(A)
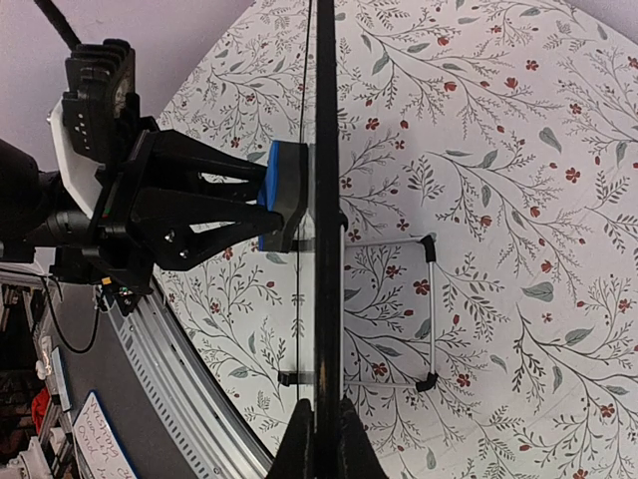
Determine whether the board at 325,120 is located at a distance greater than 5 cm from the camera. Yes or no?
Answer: Yes
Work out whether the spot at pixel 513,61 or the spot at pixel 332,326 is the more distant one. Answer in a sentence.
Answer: That's the spot at pixel 513,61.
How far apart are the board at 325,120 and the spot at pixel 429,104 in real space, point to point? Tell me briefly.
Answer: About 32.7 cm apart.
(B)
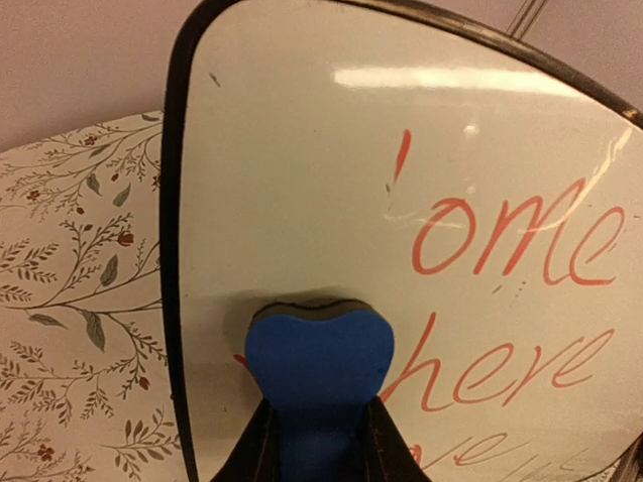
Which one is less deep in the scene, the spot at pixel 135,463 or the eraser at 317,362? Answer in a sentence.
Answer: The nearer one is the eraser at 317,362.
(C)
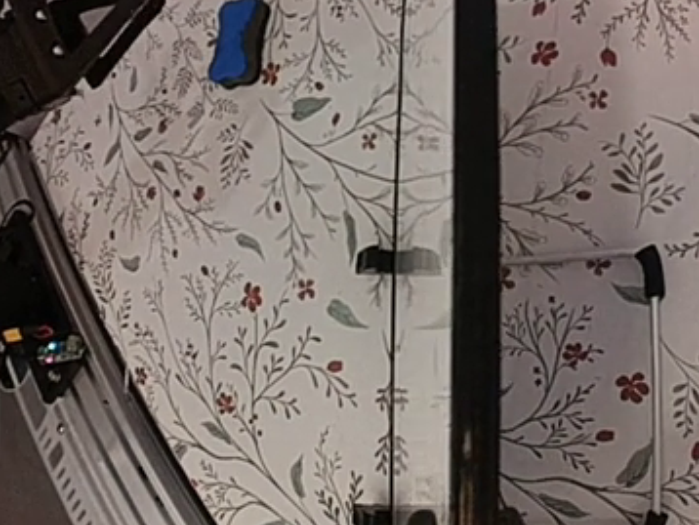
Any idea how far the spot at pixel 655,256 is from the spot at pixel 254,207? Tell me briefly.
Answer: About 27.0 cm, straight-line.
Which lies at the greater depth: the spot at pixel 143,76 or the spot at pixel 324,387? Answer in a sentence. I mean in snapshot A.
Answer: It would be the spot at pixel 143,76.
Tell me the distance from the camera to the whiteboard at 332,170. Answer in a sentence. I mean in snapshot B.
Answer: The whiteboard at 332,170 sits about 8.1 cm away.
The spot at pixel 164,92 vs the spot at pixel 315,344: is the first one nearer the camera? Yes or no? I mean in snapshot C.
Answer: No
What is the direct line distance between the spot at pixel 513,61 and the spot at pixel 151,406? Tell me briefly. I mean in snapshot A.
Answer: Best guess: 72.0 cm.
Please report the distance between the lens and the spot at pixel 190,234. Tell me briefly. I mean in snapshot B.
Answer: 8.4 cm.
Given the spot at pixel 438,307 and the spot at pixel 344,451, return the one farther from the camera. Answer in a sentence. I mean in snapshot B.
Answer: The spot at pixel 438,307 is deeper.
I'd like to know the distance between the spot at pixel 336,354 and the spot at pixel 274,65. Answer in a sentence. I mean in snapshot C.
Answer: I'd say 21.7 cm.
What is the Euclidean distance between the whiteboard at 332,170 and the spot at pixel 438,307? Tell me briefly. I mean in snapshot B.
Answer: About 5.5 cm, straight-line.
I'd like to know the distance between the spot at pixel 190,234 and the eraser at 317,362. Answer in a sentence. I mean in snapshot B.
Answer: I get 4.6 cm.
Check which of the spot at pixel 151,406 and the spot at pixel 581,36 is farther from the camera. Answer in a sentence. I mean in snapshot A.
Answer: The spot at pixel 151,406 lies farther out.
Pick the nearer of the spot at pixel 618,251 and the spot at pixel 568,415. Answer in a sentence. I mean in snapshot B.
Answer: It looks like the spot at pixel 618,251 is nearer.
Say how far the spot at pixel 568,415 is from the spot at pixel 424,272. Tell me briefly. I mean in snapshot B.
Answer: ~15.6 cm
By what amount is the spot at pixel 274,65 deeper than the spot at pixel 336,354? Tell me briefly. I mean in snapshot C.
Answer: by 6.5 cm
